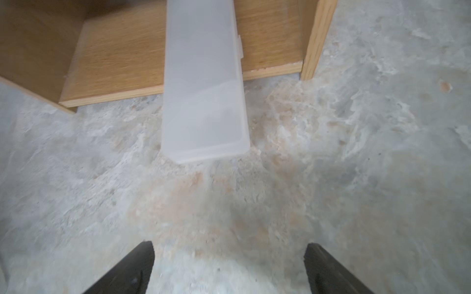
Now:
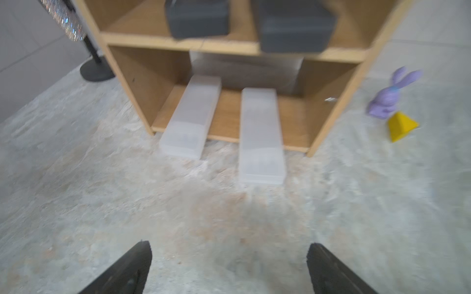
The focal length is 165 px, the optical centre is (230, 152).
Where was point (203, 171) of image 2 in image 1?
[139, 151]
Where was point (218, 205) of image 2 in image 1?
[163, 201]
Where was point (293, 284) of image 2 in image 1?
out of view
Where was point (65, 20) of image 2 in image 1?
out of view
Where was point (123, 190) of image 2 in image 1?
[50, 202]
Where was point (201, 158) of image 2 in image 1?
[135, 131]
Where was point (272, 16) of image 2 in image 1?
out of view
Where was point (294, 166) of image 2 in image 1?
[280, 105]
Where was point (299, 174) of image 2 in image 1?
[290, 118]
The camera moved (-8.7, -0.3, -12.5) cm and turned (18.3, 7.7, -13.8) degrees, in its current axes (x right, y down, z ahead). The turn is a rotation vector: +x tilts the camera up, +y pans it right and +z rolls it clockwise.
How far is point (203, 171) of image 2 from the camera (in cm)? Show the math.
In image 1: (139, 151)
Lens distortion: small
Without the rotation = (139, 151) rotated by (-18.3, -7.7, 13.8) degrees = (101, 179)
Disparity in x = 101 − 203 = -102 px
Pixels from centre = 101 − 230 = -129 px
Depth = (focal length × move right − pixels from centre × move ahead) ÷ disparity = (165 × (-8.7) − (-129) × (-12.5)) ÷ (-102) = (-1435.5 − 1612.5) ÷ (-102) = -3048 ÷ (-102) = 29.9 cm
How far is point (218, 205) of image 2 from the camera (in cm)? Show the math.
In image 1: (163, 201)
Lens distortion: small
Without the rotation = (163, 201) rotated by (-18.3, -7.7, 13.8) degrees = (103, 247)
Disparity in x = 103 − 218 = -115 px
Pixels from centre = 103 − 230 = -127 px
Depth = (focal length × move right − pixels from centre × move ahead) ÷ disparity = (165 × (-8.7) − (-127) × (-12.5)) ÷ (-115) = (-1435.5 − 1587.5) ÷ (-115) = -3023 ÷ (-115) = 26.3 cm
